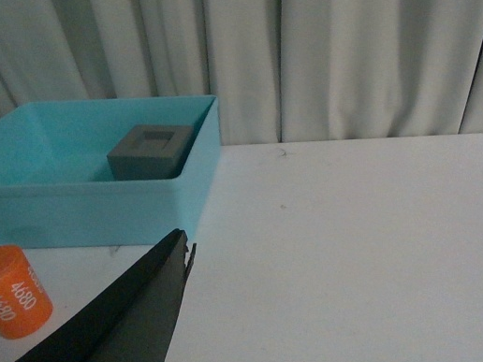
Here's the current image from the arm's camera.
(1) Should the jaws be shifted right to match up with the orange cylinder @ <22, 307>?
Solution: no
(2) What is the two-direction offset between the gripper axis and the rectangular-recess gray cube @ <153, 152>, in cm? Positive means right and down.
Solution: [-19.2, 18.1]
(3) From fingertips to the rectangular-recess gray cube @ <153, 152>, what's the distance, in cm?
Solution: 43.5
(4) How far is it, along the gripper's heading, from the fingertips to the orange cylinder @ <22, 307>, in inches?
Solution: 5.9
